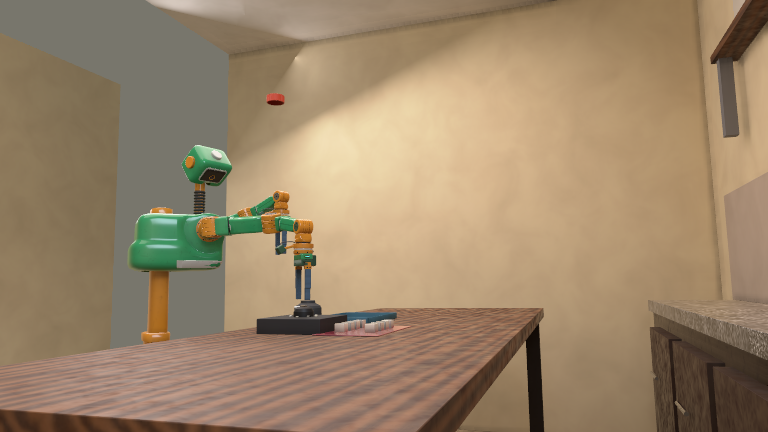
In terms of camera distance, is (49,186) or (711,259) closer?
(711,259)

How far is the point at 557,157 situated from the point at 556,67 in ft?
2.071

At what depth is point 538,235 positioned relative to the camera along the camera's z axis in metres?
3.803

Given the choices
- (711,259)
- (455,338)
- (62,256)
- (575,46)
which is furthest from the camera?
(62,256)

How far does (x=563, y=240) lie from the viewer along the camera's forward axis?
3.748 m

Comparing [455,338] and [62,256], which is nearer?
[455,338]

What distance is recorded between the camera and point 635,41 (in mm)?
3737

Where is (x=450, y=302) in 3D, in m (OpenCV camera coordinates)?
(0.466, 0.606, 3.944)

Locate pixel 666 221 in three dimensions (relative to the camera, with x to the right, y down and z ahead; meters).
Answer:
(1.789, 0.035, 3.564)

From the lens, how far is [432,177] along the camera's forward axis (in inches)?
160.67

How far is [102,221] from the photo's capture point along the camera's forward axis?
17.346ft

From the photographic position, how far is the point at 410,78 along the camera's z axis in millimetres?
4217

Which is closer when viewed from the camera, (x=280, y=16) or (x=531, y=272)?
(x=531, y=272)

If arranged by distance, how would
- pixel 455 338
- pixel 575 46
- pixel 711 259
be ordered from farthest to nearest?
pixel 575 46
pixel 711 259
pixel 455 338

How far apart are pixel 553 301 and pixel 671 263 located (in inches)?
29.83

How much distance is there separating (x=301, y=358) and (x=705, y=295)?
10.270ft

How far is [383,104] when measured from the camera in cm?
426.4

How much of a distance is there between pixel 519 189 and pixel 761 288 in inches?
63.24

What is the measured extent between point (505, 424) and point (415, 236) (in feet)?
4.615

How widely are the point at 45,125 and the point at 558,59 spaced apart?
417.2 cm

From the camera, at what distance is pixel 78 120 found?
5.087m

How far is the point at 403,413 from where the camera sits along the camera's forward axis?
67.1 centimetres

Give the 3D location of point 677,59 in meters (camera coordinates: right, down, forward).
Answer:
(1.900, -1.013, 3.644)
